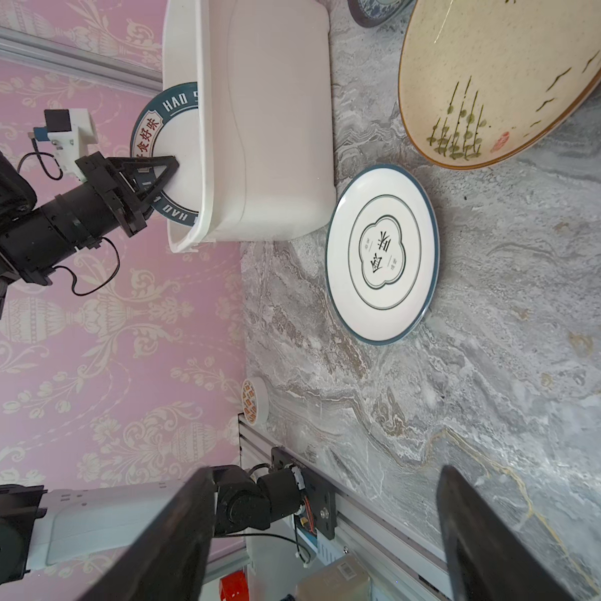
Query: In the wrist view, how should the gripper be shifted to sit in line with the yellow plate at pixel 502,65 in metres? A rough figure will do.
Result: right: 0.14 m, up: 0.12 m
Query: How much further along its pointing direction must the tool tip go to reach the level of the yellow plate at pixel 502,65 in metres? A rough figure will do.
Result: about 0.24 m
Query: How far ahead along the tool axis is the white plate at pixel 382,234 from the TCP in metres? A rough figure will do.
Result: about 0.30 m
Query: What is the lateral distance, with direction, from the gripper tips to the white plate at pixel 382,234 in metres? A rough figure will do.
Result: right: 0.07 m
